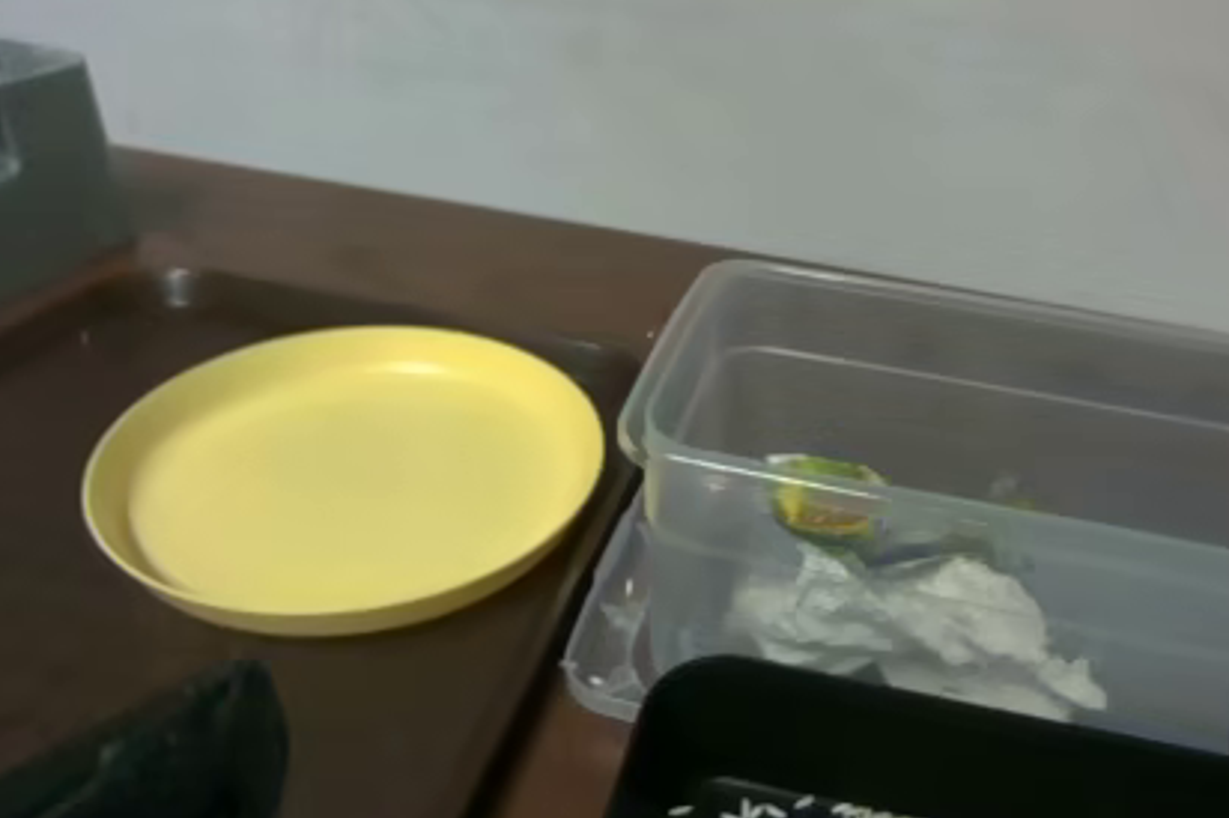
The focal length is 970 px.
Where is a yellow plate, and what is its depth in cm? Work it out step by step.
Pixel: (341, 479)
Endpoints: (85, 482), (595, 482)
Size in the image = 595 - 85 = 510 px
True size: about 18.0 cm
Distance = focal length * true size / size in the image = 970 * 18.0 / 510 = 34.2 cm
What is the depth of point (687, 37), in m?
0.563
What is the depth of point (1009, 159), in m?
0.558
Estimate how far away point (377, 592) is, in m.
0.327
